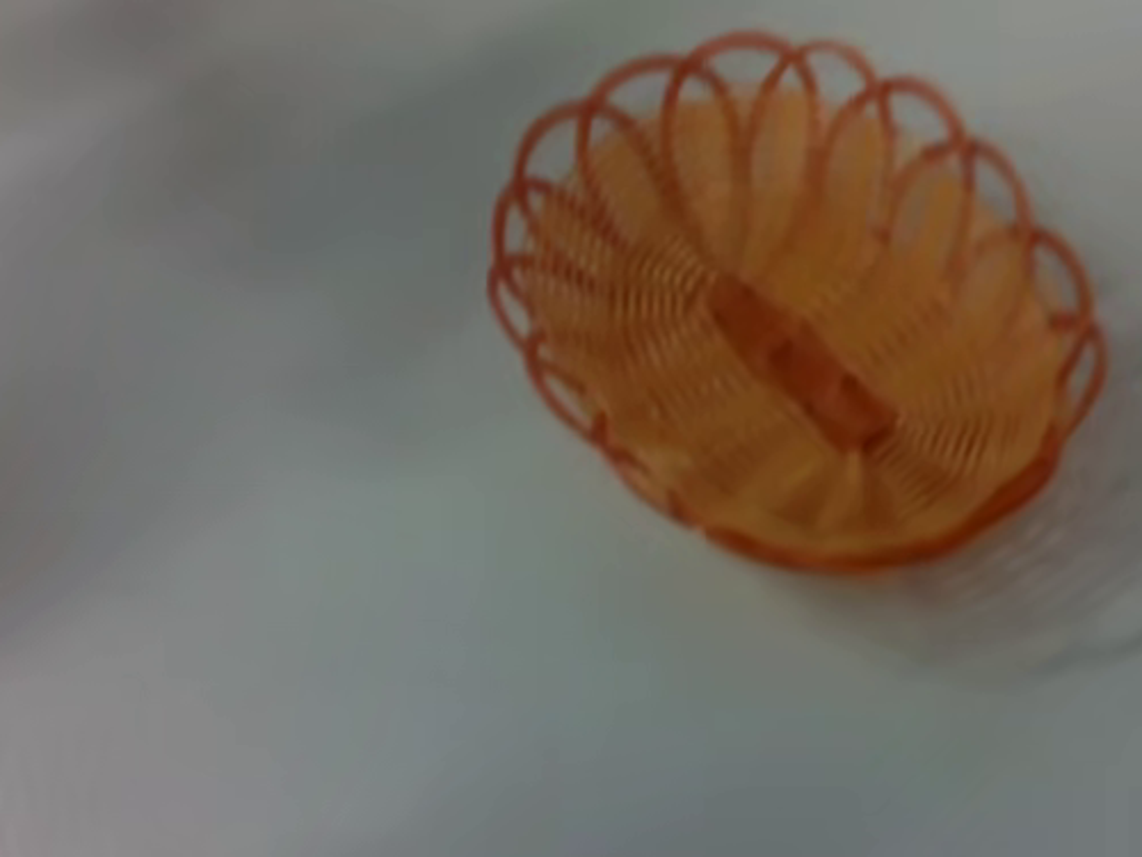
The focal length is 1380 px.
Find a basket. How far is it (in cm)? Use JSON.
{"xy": [798, 339], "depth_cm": 44.7}
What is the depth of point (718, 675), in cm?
39.9
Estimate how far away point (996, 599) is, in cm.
39.5
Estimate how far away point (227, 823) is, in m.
0.40
